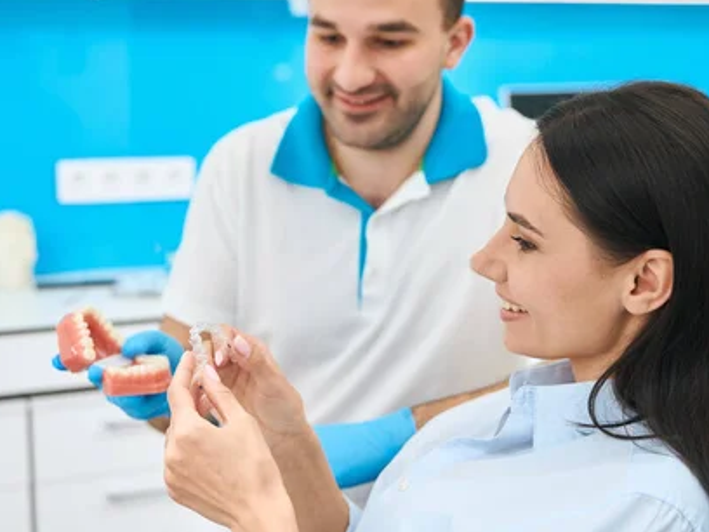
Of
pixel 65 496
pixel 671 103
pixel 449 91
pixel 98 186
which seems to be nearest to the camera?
pixel 671 103

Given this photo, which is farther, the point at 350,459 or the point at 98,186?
the point at 98,186

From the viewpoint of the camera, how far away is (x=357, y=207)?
176 centimetres

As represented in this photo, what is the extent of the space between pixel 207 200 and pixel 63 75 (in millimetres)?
1315

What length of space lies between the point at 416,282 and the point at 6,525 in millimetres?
1193

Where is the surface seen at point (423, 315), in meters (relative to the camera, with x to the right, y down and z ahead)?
(0.12, 0.08, 1.78)

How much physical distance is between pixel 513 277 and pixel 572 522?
0.29 meters

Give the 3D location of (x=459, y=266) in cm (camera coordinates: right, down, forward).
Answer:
(18, 0, 178)

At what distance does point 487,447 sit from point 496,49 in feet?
7.47

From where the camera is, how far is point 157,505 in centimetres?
247

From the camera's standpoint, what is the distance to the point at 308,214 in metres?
1.77

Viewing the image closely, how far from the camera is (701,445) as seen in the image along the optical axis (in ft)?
3.41

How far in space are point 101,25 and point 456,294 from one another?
5.30 feet

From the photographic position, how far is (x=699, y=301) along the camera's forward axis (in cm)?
107

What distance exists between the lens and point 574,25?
339 cm

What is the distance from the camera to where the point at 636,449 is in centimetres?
107

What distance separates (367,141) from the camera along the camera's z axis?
1692 mm

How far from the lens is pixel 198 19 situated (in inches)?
117

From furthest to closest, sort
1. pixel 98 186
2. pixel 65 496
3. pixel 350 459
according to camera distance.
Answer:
pixel 98 186, pixel 65 496, pixel 350 459

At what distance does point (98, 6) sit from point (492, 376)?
1718 millimetres

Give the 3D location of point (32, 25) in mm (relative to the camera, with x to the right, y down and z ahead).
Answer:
(-890, -665, 2839)

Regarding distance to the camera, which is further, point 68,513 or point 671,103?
point 68,513
